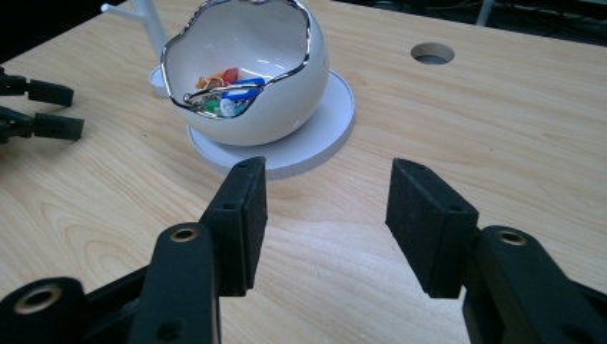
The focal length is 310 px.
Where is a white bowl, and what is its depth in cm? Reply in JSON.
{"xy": [258, 37], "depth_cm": 29.1}
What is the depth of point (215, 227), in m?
0.075
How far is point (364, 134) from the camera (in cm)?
29.5
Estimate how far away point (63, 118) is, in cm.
31.1
